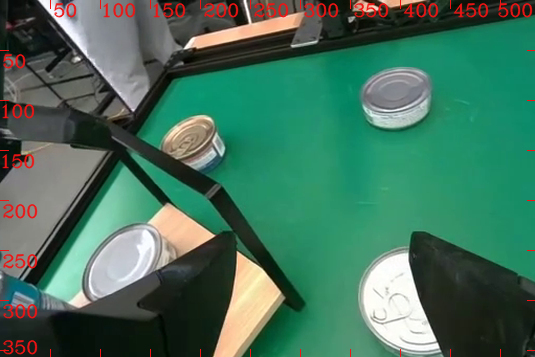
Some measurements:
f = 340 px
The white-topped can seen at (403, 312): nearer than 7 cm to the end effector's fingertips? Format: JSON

{"result": false}

